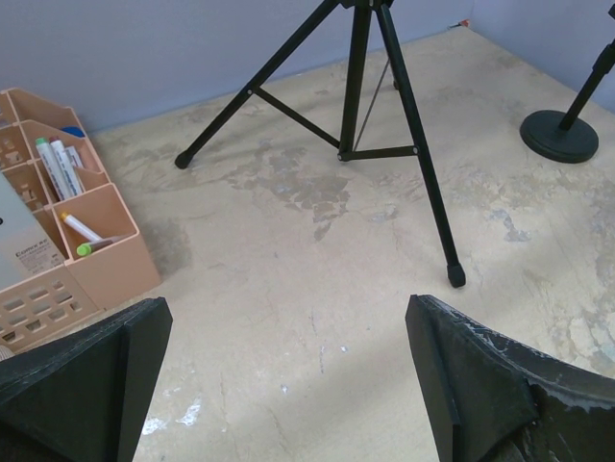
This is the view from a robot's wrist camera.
the camera and the surface at 178,166 more than 30cm apart?
Answer:
Yes
Let me check the distance from the surface at 130,134 to the surface at 391,134.
Answer:
Approx. 39.6cm
Need the closer of the surface at 228,324 and the surface at 391,134 to the camera.
Answer:
The surface at 228,324
Is the surface at 200,385 farther from the camera than the surface at 130,134, or is it the other way around?
Answer:
The surface at 130,134
dist the surface at 169,39 to the surface at 258,290?
Answer:
Approx. 41.3cm
Which is the closer of the two, the surface at 258,290 or the surface at 169,39?
Answer:
The surface at 258,290
Tell me the distance between the surface at 178,166 and the surface at 228,324.
Answer:
Approx. 25.3cm
